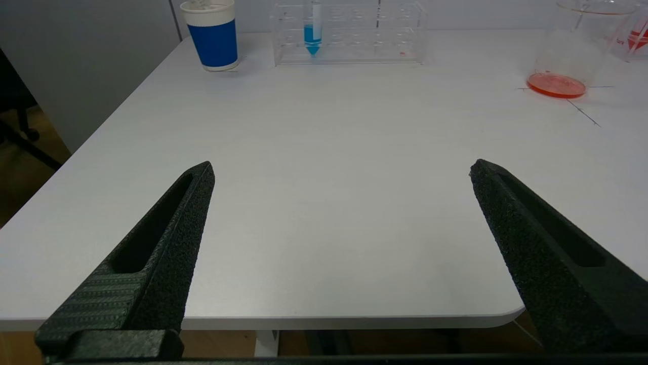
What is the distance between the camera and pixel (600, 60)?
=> Approx. 401 mm.
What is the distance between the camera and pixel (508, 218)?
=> Approx. 97 mm.
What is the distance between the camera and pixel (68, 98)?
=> Approx. 840 mm.
